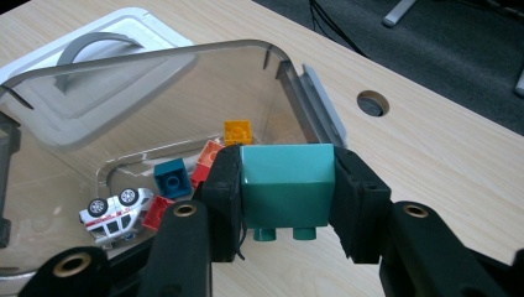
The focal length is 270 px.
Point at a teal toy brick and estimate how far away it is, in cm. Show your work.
Position in the image: (284, 186)
Edge pixels: (287, 145), (287, 227)
Span in the image = 227 − 145 = 82 px
Physical span ≈ 2.8 cm
Distance = focal length × physical span / span in the image = 270 × 2.8 / 82 = 9.2 cm
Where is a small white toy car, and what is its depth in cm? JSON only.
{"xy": [114, 209], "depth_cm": 24.7}
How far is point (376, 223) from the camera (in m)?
0.074
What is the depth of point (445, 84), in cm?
134.5
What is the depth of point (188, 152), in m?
0.330
